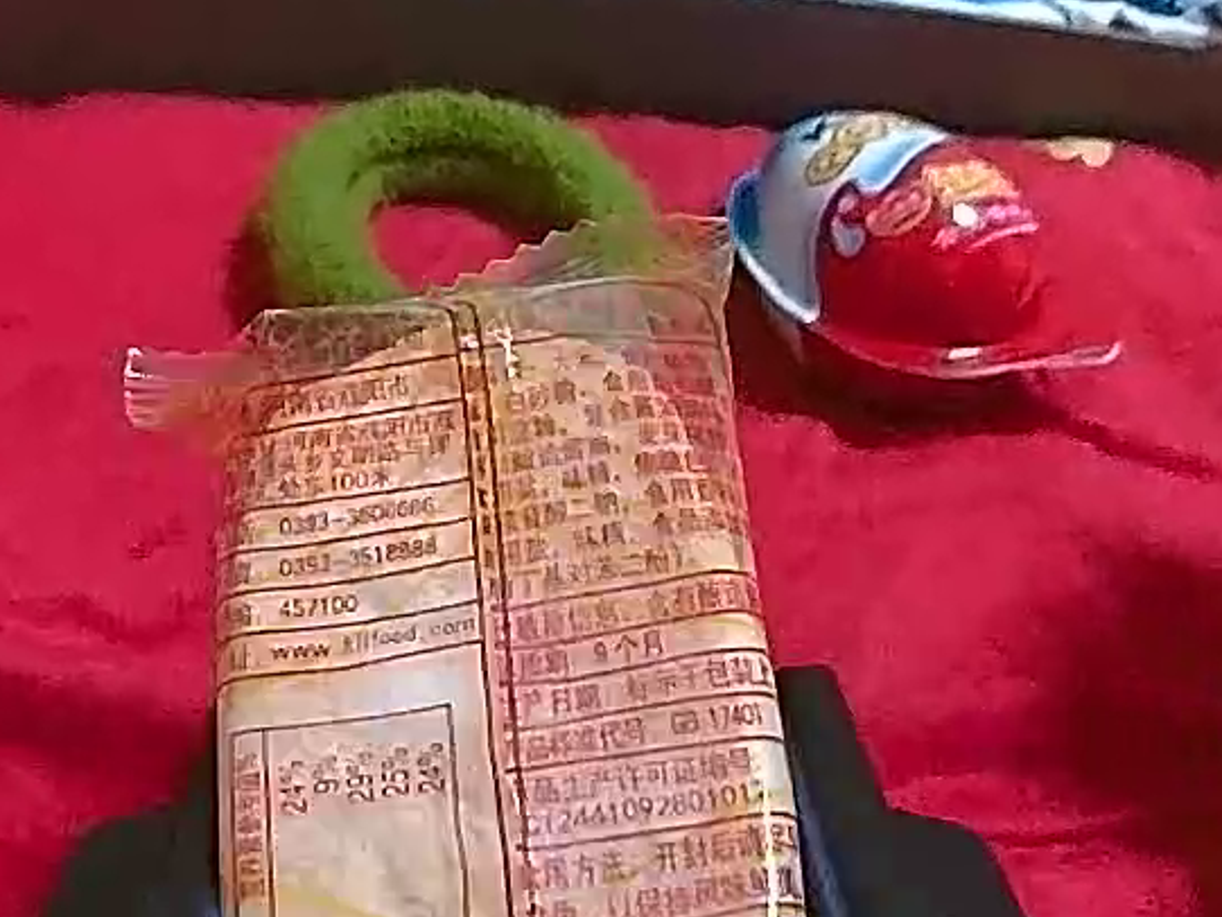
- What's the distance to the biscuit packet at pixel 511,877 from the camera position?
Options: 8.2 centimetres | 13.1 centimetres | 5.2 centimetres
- 8.2 centimetres
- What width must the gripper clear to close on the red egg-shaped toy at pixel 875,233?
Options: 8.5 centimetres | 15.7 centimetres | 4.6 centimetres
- 4.6 centimetres
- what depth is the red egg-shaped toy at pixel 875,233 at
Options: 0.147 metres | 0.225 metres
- 0.225 metres
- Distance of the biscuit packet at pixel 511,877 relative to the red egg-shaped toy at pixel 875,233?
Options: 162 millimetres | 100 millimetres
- 162 millimetres
